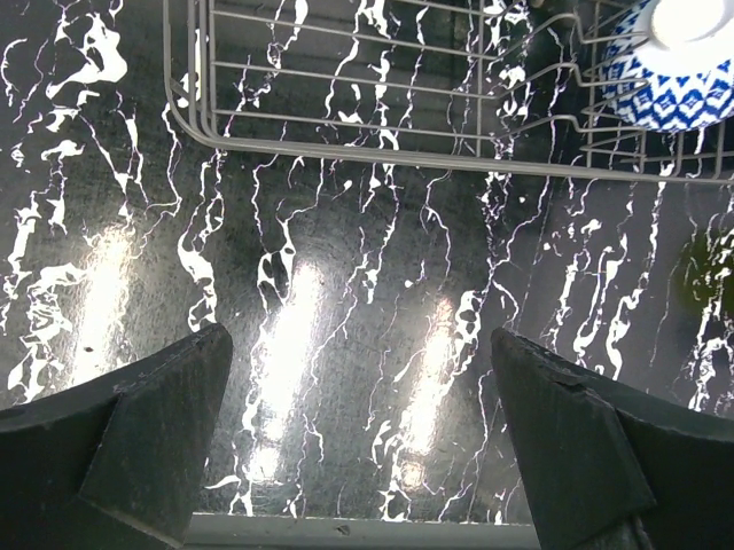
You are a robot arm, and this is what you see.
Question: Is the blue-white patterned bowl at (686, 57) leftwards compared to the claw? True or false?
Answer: false

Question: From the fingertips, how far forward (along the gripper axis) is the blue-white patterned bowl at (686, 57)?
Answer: about 225 mm

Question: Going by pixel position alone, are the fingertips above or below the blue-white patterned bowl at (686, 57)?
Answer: below

